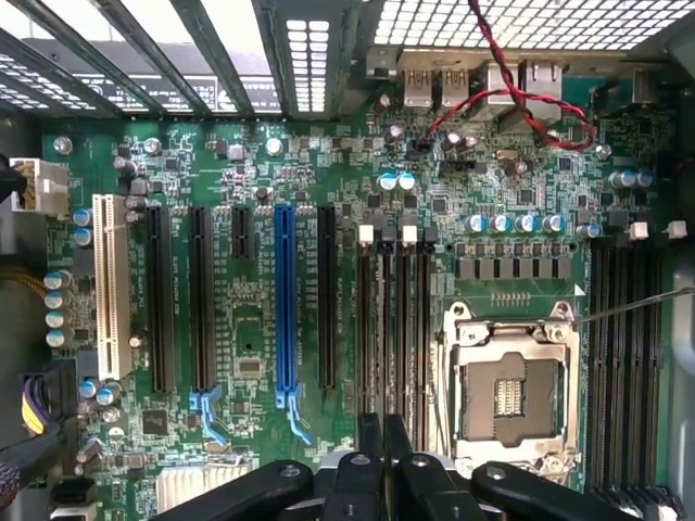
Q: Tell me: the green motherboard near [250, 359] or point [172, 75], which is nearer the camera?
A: point [172, 75]
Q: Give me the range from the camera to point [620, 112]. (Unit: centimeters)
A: about 21.2cm
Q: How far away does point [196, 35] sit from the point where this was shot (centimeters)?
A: about 12.4cm
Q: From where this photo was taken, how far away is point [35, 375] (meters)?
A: about 0.185m
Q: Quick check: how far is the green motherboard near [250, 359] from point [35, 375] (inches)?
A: about 3.7in
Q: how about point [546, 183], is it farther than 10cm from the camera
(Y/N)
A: Y
